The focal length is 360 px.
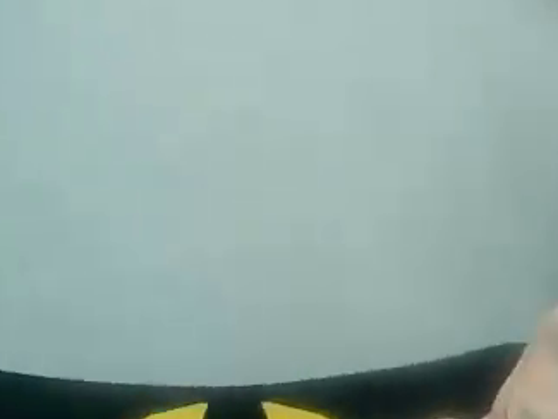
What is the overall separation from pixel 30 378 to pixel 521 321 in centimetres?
92.4

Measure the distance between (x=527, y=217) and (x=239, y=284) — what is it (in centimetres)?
65.8

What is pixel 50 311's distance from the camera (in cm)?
40.8

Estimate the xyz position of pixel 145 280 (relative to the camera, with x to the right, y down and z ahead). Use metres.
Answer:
(-0.178, 0.093, 0.454)

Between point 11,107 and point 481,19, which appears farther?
point 481,19

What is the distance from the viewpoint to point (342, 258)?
539 millimetres

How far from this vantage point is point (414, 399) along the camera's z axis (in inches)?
14.59

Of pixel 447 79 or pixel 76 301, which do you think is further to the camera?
pixel 447 79

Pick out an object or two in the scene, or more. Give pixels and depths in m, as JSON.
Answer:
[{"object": "white wall", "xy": [270, 107], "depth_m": 0.537}]

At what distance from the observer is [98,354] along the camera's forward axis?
42.0 cm

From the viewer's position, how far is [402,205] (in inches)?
22.92

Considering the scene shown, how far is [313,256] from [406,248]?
16.8 centimetres

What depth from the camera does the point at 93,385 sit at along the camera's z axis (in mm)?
388

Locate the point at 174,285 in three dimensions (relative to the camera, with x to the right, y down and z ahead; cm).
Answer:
(-14.0, 10.1, 46.4)

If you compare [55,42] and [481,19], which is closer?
[55,42]

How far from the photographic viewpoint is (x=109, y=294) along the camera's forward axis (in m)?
0.436

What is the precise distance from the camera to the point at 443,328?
58.2 cm

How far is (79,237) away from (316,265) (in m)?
0.337
